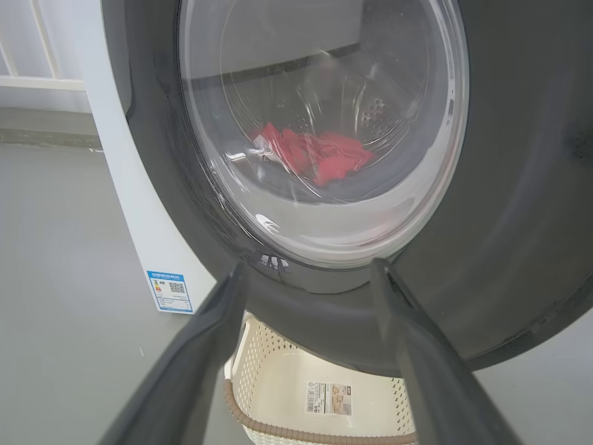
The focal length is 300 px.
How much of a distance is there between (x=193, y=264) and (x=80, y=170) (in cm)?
79.2

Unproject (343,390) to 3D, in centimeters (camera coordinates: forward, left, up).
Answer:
(53.3, -8.5, -30.8)

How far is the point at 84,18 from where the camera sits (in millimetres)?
355

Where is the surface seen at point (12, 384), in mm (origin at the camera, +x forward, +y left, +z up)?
(486, 461, -261)

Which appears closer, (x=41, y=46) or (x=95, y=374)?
(x=95, y=374)

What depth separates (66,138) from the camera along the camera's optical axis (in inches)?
45.16

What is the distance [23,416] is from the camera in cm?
45.0

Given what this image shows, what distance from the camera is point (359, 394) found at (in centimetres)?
53.0

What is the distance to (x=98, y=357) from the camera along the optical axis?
537mm

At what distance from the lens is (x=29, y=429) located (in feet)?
1.436

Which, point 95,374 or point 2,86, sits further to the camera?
point 2,86

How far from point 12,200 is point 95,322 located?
563 millimetres

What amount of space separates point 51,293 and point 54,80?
35.68 inches

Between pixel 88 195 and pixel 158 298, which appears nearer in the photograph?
pixel 158 298

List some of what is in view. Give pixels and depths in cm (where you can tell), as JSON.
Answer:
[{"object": "clothes", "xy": [314, 154]}, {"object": "basket", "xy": [296, 389], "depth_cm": 52.7}]

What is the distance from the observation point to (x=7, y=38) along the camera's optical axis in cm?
107.0

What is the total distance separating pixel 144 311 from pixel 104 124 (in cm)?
37.5

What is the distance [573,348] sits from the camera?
2.161ft
